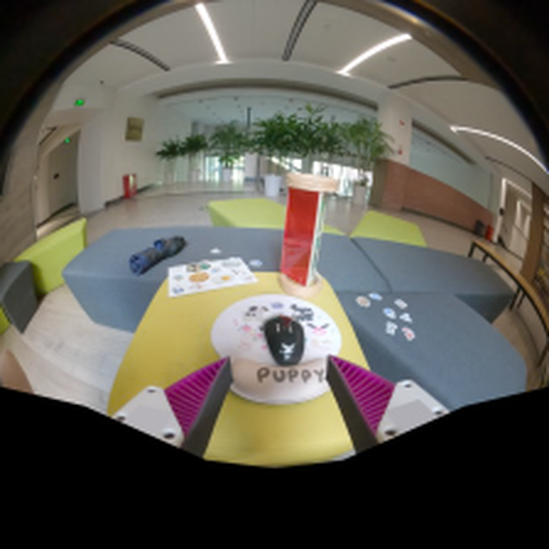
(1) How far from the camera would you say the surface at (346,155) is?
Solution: Somewhere near 373.9 centimeters.
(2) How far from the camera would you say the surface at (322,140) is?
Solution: Somewhere near 340.7 centimeters.
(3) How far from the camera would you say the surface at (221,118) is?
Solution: Somewhere near 522.0 centimeters.
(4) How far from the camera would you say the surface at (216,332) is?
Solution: Somewhere near 35.4 centimeters.
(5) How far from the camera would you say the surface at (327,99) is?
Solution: Somewhere near 428.7 centimeters.
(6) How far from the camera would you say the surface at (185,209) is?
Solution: Somewhere near 296.4 centimeters.
